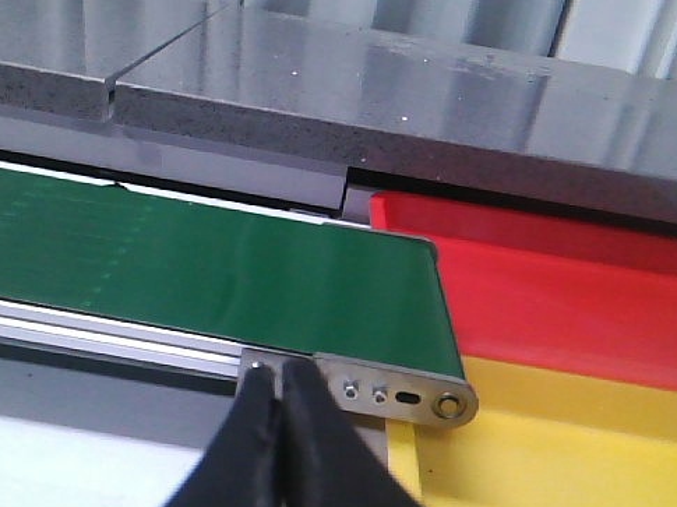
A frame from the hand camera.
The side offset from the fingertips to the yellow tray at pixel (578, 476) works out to 16.1 centimetres to the right.
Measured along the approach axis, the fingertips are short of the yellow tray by 20.0 centimetres.
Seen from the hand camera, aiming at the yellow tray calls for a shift down.
